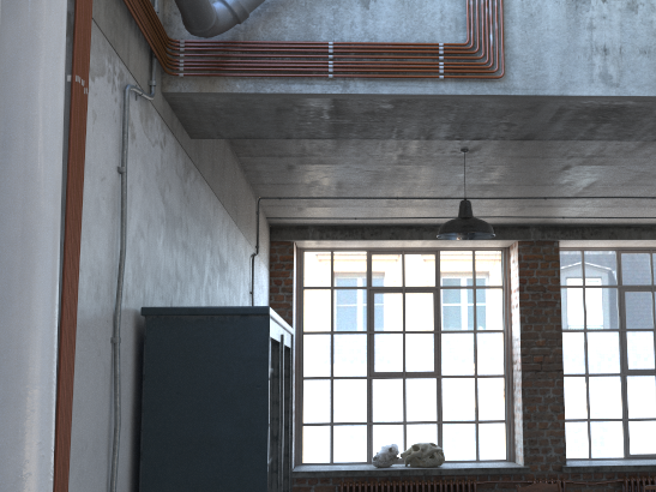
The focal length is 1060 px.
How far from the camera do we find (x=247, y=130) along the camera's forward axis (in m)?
6.34

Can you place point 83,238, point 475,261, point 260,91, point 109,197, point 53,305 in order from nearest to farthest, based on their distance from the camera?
1. point 53,305
2. point 83,238
3. point 109,197
4. point 260,91
5. point 475,261

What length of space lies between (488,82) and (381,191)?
5.71 metres

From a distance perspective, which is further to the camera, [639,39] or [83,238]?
[639,39]

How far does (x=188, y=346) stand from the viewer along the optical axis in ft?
15.8

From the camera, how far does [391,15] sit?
553cm

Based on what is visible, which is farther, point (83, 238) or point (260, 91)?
point (260, 91)

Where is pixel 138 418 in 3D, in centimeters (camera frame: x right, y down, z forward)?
(-86, 78, 498)

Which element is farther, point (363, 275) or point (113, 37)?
point (363, 275)

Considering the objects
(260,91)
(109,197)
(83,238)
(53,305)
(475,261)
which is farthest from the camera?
(475,261)

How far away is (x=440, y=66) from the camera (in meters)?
5.46

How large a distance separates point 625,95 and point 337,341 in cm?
932

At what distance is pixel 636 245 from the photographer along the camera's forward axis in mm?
14244

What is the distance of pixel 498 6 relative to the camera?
5532 millimetres

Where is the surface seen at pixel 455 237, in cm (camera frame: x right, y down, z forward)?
(111, -8, 923)

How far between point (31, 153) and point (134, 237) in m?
2.42

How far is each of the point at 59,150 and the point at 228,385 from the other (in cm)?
244

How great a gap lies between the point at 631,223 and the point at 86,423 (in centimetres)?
1074

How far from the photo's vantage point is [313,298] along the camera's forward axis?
14505 mm

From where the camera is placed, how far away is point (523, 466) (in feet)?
44.1

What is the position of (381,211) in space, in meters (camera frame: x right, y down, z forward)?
(0.64, -0.41, 12.58)

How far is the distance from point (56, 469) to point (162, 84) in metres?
2.57

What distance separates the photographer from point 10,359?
7.84ft
